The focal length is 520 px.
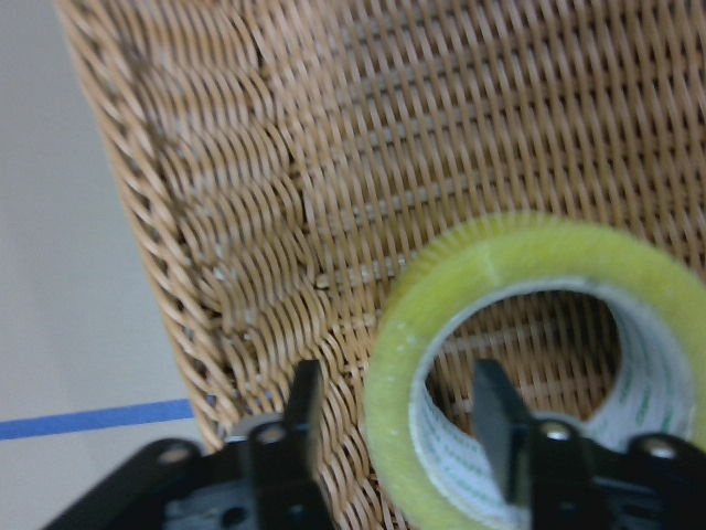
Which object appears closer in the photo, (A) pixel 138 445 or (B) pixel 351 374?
(B) pixel 351 374

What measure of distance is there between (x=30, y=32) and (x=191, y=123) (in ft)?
0.374

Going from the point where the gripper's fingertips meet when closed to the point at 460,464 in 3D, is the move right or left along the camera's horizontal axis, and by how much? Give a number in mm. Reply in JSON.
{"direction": "right", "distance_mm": 24}

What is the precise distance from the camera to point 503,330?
0.210 meters

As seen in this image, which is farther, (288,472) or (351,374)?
(351,374)

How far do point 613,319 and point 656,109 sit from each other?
8.0 centimetres

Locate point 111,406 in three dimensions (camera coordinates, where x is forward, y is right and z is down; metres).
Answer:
(0.257, -0.125, 0.072)

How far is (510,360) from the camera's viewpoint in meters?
0.211

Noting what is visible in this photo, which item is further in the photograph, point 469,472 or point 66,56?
point 66,56

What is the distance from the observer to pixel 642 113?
0.188 meters

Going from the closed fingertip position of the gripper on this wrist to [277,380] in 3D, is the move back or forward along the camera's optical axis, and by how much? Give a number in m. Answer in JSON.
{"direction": "forward", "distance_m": 0.029}

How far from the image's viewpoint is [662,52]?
0.601 ft

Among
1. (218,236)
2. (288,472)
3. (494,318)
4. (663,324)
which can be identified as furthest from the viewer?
(494,318)

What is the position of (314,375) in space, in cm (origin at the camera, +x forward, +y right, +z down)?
(14.2, -1.3, 3.1)

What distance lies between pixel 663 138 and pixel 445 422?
135 millimetres

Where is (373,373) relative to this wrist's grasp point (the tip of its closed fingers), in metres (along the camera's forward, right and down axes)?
(0.005, -0.008, -0.003)

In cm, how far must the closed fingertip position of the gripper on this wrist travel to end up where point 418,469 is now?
3.1

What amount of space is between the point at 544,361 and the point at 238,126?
0.496 feet

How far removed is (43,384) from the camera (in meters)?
0.261

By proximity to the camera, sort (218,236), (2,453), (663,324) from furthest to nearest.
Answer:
(2,453) → (218,236) → (663,324)

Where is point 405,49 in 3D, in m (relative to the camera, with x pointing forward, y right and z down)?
(0.193, 0.016, -0.080)

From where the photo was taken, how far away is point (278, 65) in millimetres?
199

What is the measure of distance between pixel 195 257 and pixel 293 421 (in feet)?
0.238

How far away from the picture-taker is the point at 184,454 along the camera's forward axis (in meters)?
0.103

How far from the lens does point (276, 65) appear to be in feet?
0.655

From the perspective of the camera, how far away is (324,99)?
0.200 meters

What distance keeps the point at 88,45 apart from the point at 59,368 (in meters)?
0.173
